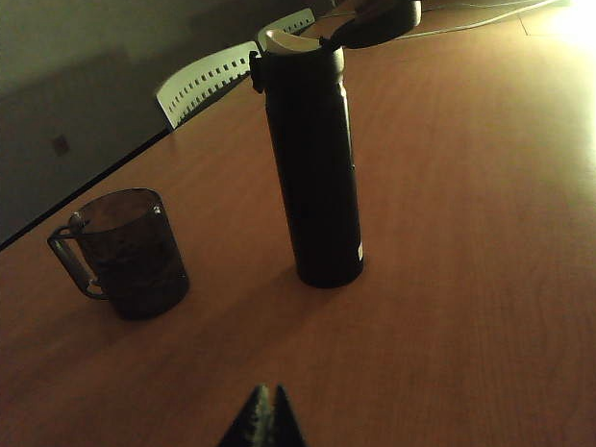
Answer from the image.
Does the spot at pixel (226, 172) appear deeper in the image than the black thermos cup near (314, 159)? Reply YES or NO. YES
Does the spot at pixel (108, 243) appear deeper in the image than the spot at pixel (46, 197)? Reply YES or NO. NO
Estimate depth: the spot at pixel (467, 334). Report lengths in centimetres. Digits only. 32.8
